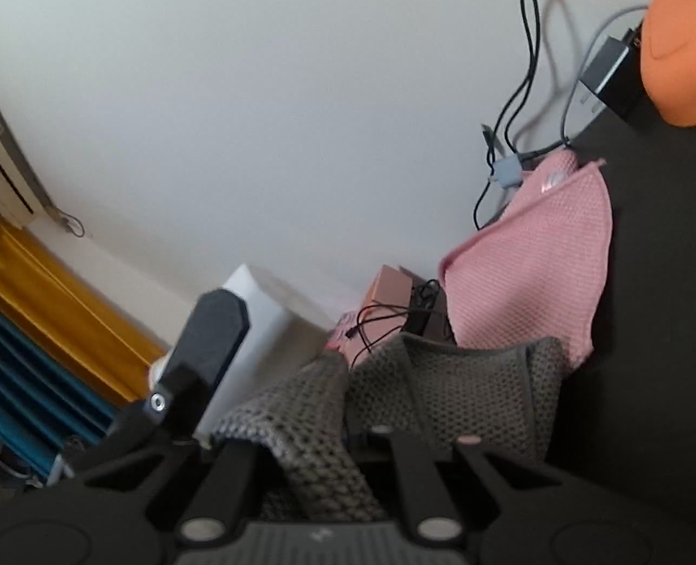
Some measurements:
lens-to-surface at (342, 481) distance ... 76 millimeters
range to the surface at (615, 477) ... 113 millimeters
nearer to lens (the surface at (581, 179) / the surface at (524, 433)) ... The surface at (524, 433)
proximity winner the surface at (386, 445) vs the surface at (566, 456) ... The surface at (386, 445)
line length the surface at (470, 462) to the surface at (386, 445) ... 22 millimeters
the surface at (470, 462) z distance from camera ... 74 millimeters
